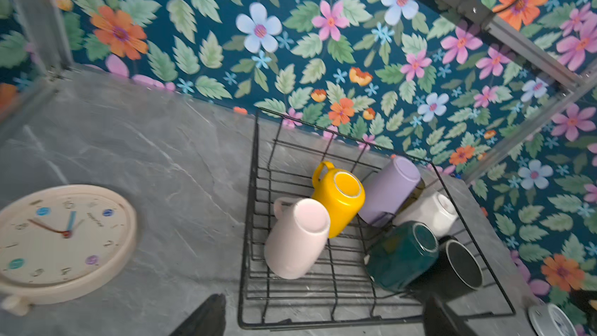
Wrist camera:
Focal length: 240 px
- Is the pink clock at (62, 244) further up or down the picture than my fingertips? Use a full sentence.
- The pink clock at (62, 244) is further up in the picture.
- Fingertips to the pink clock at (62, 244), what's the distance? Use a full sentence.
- Measured from the fingertips, the pink clock at (62, 244) is 34.5 centimetres away.
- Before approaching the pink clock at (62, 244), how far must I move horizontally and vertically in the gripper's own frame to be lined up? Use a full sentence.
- The alignment correction needed for the pink clock at (62, 244) in the end effector's frame is 29.5 centimetres left and 10.0 centimetres down.
